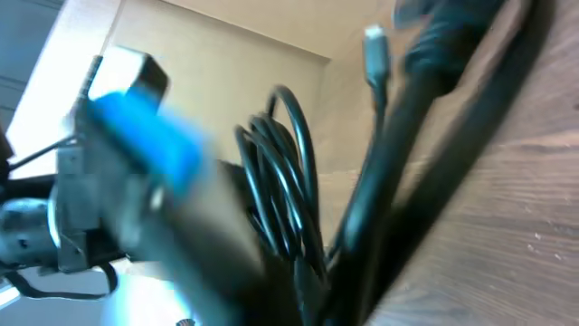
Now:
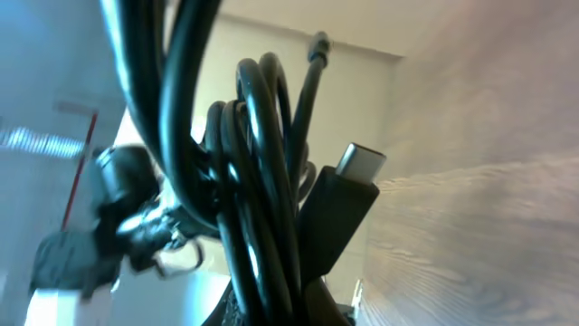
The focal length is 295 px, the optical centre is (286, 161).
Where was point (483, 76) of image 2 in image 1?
[394, 82]
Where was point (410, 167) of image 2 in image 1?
[333, 164]
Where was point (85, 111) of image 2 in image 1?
out of view
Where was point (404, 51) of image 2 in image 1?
[333, 52]
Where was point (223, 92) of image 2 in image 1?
hidden
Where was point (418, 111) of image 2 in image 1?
[342, 111]
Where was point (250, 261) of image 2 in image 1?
moved
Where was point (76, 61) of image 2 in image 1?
out of view
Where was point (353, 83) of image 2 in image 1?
[285, 80]
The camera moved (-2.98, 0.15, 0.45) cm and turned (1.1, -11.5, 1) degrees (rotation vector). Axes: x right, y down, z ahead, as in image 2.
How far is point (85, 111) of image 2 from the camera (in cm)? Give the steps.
Match in image 1: out of view, so can't triangulate
Depth by eye ≈ 298.3 cm
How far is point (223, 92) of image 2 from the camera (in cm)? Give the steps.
Match in image 1: hidden, so can't triangulate
Depth by eye ≈ 93.8 cm
